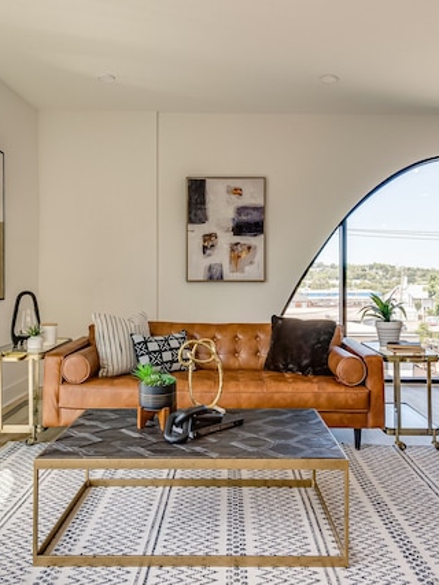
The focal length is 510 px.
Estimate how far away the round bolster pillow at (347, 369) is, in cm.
322.7
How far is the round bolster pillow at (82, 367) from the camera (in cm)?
320.7
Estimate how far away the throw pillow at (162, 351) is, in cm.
349.8
